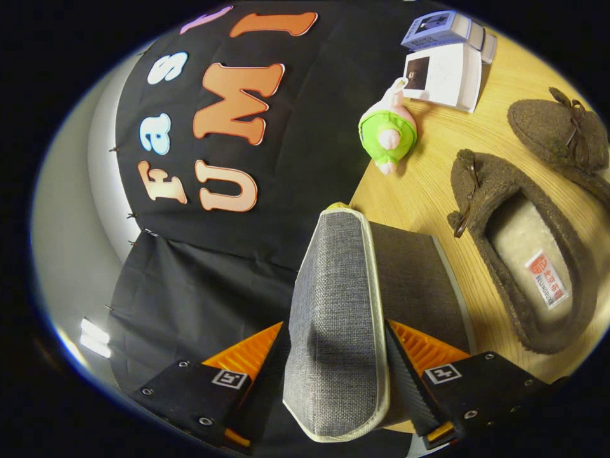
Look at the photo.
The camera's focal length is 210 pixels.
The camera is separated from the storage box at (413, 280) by 20.0 cm.
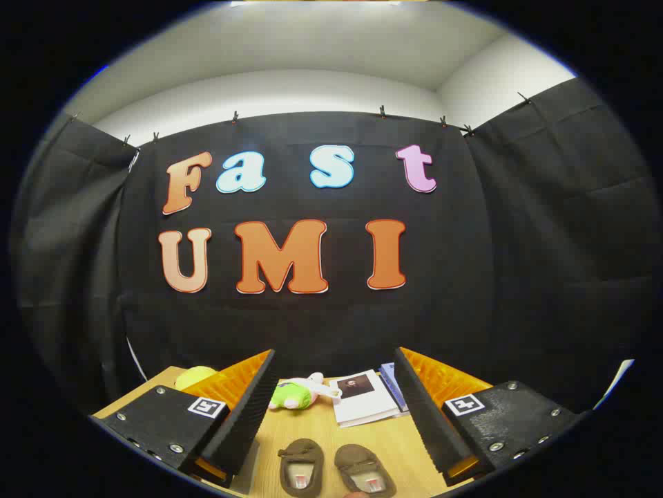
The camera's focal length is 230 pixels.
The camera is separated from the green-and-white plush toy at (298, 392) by 48.4 cm.
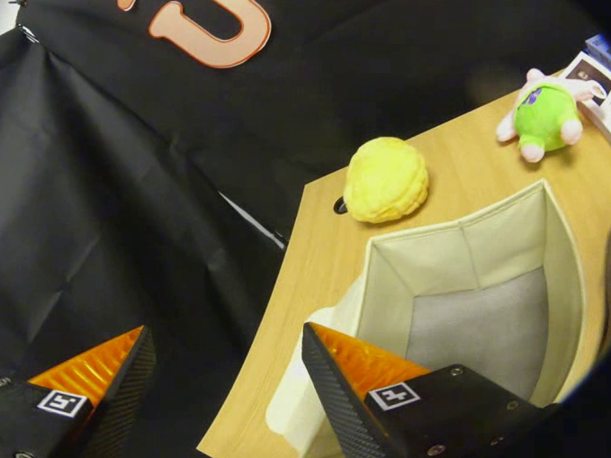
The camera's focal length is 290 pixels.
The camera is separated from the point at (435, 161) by 54.8 cm.
